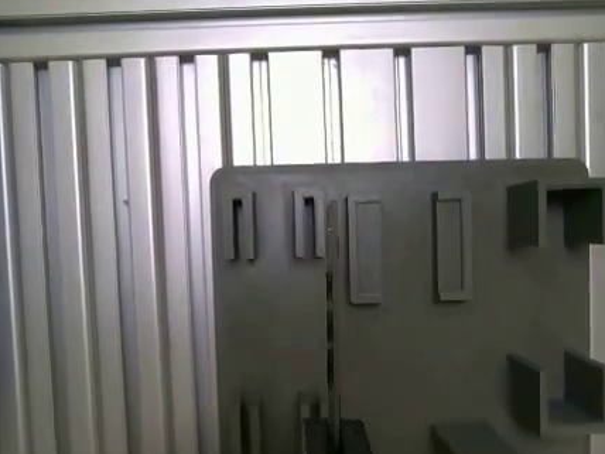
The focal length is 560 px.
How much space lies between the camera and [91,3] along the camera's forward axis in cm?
30.8

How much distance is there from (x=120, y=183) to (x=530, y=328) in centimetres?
24.1

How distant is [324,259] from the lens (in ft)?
0.988

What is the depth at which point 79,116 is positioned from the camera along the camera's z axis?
30.8cm

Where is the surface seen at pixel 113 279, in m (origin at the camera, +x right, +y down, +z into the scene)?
(-0.104, 0.029, 0.304)

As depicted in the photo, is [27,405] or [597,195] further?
[27,405]

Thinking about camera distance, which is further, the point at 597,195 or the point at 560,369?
the point at 560,369

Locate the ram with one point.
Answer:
[330,330]

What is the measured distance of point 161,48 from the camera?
310mm

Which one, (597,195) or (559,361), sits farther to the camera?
(559,361)

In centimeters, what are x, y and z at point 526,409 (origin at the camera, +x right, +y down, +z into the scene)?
(11.5, 9.4, 28.1)

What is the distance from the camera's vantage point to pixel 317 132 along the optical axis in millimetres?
312

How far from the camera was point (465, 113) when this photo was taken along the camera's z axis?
31.6 centimetres

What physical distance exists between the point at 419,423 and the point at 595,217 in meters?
0.141

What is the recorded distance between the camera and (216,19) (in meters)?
0.316

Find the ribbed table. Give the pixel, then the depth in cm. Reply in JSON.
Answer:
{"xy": [95, 345], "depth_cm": 30.3}

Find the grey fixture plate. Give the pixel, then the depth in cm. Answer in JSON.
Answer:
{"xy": [419, 372], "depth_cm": 30.1}

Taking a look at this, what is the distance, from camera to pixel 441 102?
316mm

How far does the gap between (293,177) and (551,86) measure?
0.155 m

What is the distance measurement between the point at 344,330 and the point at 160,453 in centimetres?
12.4
